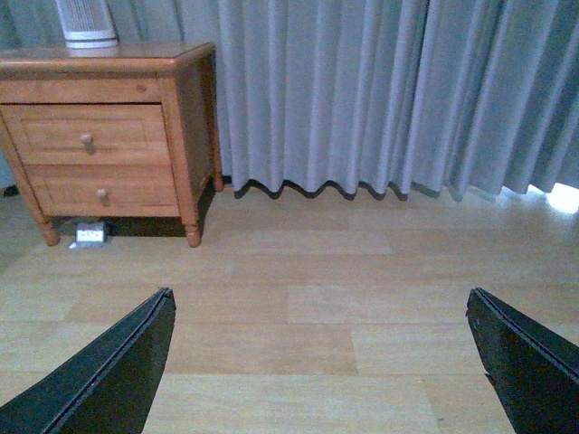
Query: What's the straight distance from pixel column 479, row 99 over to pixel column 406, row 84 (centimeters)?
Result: around 20.0 centimeters
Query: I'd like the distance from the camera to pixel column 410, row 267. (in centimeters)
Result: around 97.0 centimeters
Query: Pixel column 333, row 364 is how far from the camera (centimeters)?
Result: around 70.8 centimeters
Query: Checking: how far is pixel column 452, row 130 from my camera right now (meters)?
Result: around 1.035 meters
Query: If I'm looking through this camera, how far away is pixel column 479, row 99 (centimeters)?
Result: around 97.5 centimeters
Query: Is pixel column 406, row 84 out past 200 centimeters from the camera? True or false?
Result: false
